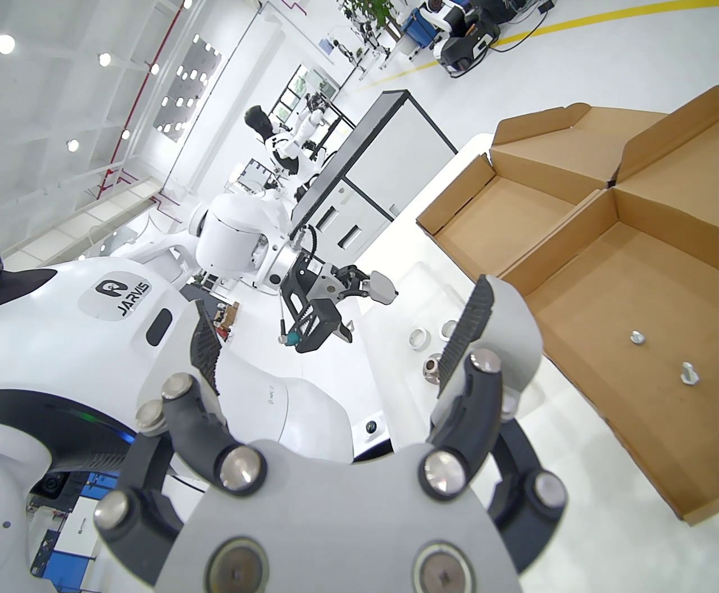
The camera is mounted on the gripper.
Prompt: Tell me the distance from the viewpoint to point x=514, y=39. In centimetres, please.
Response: Around 249.2 cm.

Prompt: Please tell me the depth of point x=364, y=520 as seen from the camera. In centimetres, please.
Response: Somewhere near 4.9 cm.

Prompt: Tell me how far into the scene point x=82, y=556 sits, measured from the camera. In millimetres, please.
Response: Estimated at 2243 mm.

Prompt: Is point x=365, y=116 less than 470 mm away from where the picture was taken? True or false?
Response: False

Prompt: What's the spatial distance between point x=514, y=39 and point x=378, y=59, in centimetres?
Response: Estimated: 248.9 cm.

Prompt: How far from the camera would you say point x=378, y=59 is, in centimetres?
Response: The camera is 430.2 cm from point x=378, y=59.

